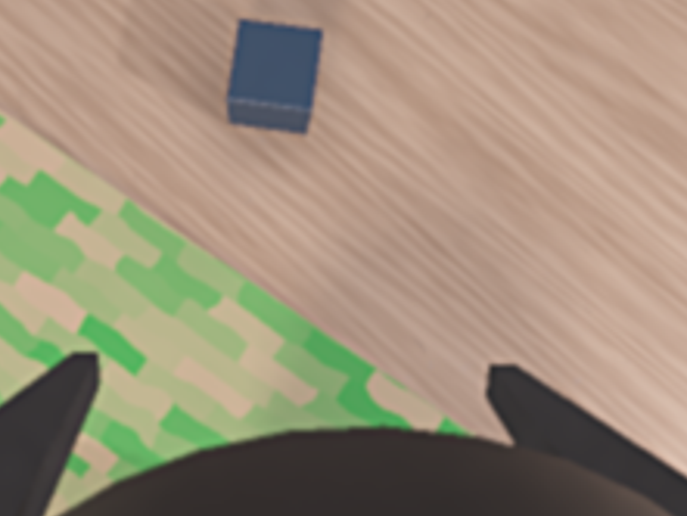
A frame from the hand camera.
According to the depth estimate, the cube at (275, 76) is 0.273 meters from the camera.
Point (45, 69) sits 0.294 meters from the camera.
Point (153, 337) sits 0.285 meters from the camera.
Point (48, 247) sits 0.284 meters from the camera.
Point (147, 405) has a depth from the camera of 0.281 meters.
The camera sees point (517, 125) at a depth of 0.314 meters.
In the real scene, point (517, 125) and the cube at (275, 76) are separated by 0.101 meters, point to point.
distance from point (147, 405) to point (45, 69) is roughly 0.139 meters
